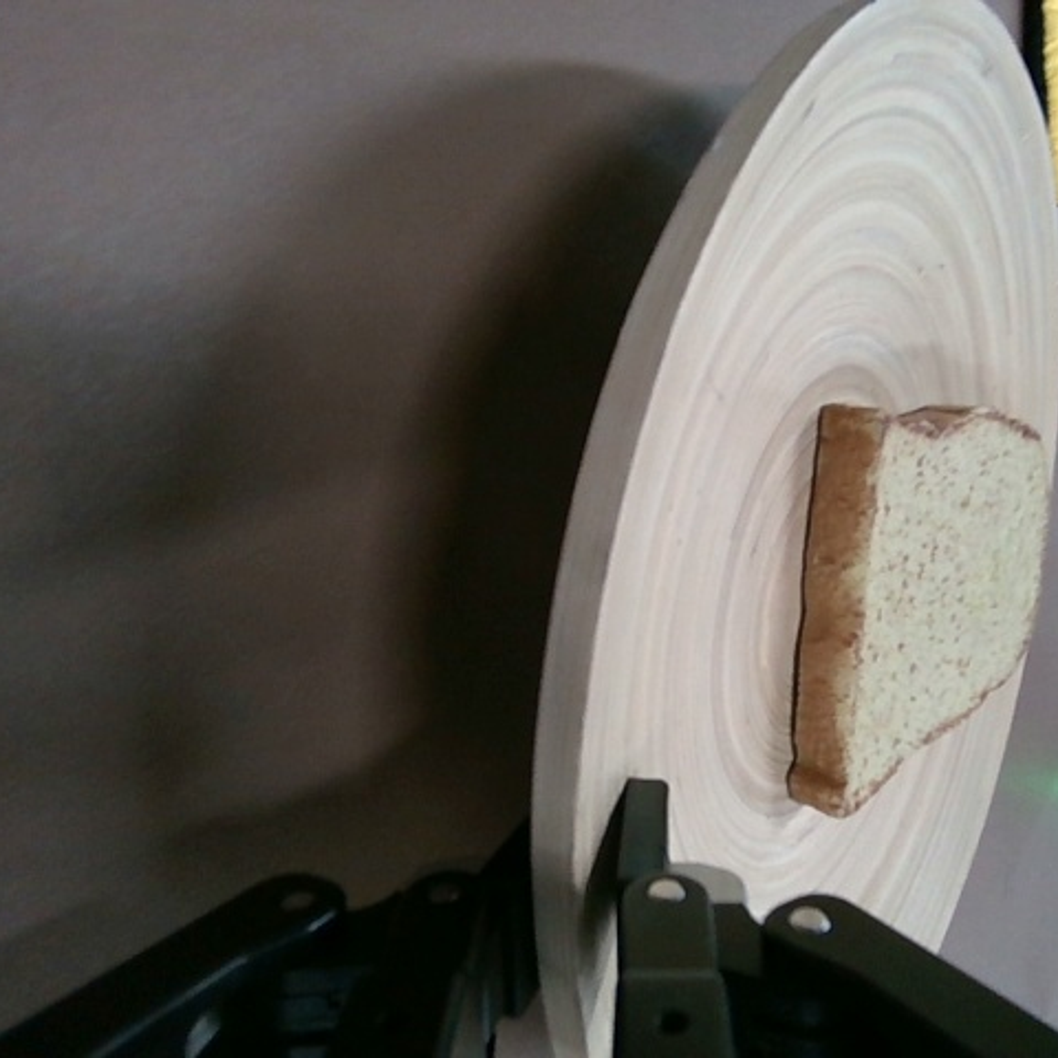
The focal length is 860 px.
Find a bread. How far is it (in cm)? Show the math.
Location: (931, 497)
Edge pixels: (910, 754), (936, 409)
Size in the image = sqrt((936 - 910)**2 + (754 - 409)**2) = 346 px
Physical size ~ 10.5 cm
Distance = focal length * physical size / size in the image = 860 * 10.5 / 346 = 26.1 cm
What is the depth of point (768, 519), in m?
0.21
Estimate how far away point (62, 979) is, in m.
0.12
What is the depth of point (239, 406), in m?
0.13
